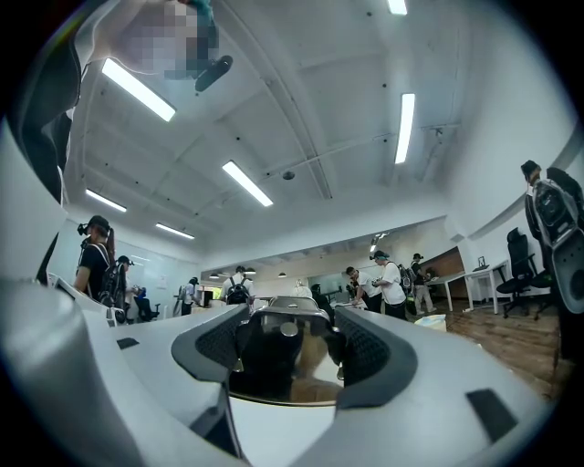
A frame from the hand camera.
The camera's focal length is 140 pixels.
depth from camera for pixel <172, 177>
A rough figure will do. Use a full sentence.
Along the camera's viewing axis, pixel <172, 177> is 2.6 m out.

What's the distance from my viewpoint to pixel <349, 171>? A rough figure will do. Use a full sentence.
The camera is separated from pixel <349, 171> by 2.8 m.

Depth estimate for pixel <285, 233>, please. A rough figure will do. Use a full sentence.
In this image, the depth of pixel <285, 233> is roughly 3.7 m.

